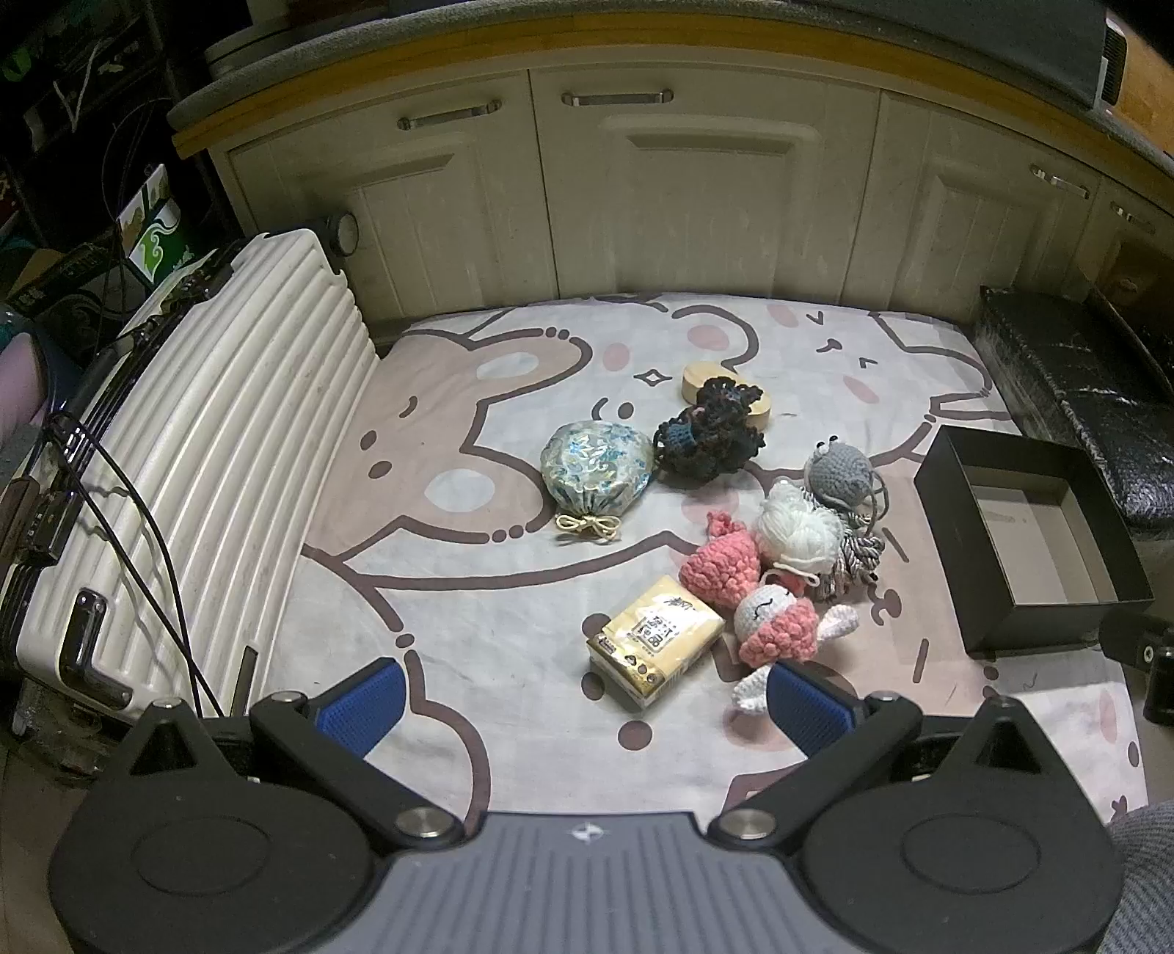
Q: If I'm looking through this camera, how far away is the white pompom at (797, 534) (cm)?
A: 33.9 centimetres
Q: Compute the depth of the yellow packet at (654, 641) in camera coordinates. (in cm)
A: 33.5 centimetres
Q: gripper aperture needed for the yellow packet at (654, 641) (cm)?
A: 7.6 centimetres
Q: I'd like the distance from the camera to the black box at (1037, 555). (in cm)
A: 37.3 centimetres
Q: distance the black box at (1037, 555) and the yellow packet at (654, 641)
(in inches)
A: 14.8 inches
